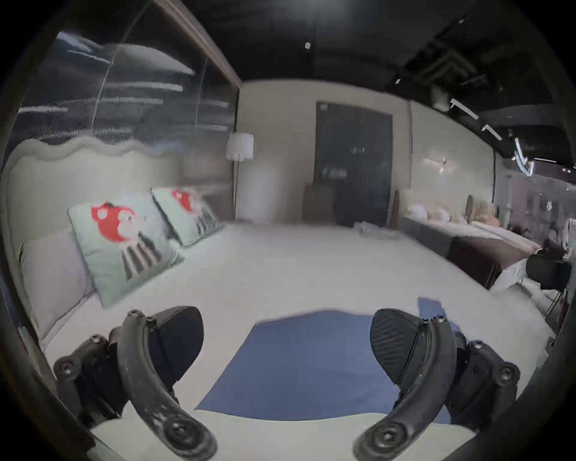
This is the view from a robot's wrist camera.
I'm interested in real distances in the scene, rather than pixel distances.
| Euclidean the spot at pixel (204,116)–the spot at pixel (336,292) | 2.2 m |
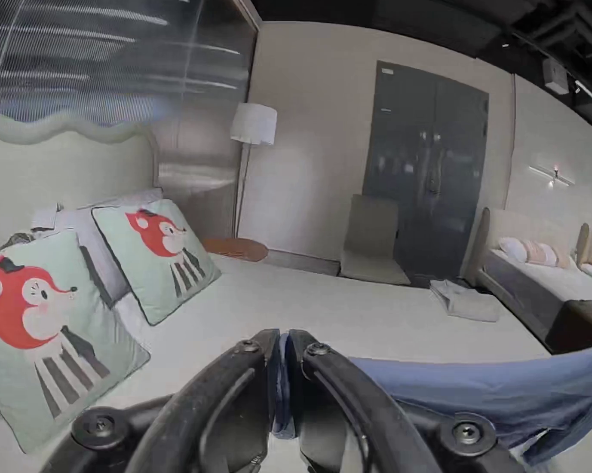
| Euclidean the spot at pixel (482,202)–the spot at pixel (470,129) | 0.9 m |
